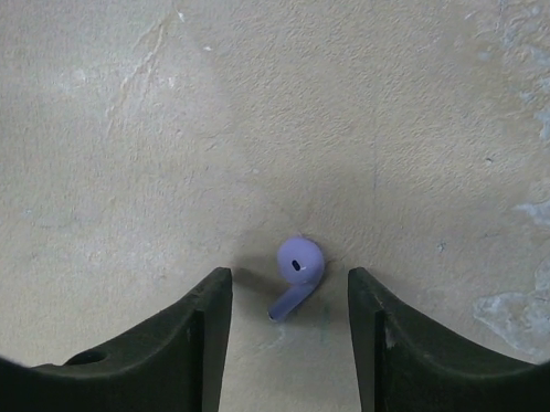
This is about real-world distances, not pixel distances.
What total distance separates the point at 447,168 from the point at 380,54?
0.042 m

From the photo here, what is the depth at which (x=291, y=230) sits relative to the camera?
0.491ft

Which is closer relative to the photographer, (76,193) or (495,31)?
(495,31)

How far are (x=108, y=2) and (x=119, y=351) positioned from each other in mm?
110

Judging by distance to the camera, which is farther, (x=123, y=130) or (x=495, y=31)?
(x=123, y=130)

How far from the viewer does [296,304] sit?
0.154 meters

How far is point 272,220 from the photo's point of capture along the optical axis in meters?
0.149

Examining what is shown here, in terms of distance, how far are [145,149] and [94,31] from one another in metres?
0.039

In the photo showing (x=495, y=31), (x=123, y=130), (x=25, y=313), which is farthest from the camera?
(x=25, y=313)

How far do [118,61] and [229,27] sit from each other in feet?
0.123

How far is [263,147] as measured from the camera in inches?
5.66

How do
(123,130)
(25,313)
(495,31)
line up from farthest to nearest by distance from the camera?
(25,313) → (123,130) → (495,31)

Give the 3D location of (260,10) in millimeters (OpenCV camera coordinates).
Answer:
(-4, -59, 134)

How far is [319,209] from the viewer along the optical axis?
14.7cm

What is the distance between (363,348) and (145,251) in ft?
0.282

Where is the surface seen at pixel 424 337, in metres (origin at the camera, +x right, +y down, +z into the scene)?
(0.030, 0.026, 0.085)

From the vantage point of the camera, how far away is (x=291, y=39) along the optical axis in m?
0.135

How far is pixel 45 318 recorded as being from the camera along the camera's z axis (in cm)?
17.1

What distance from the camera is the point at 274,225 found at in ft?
0.492

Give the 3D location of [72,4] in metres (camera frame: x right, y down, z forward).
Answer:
(-0.063, -0.062, 0.140)

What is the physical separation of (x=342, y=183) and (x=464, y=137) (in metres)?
0.041

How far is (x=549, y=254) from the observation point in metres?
0.141

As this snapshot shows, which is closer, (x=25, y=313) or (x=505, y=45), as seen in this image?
(x=505, y=45)
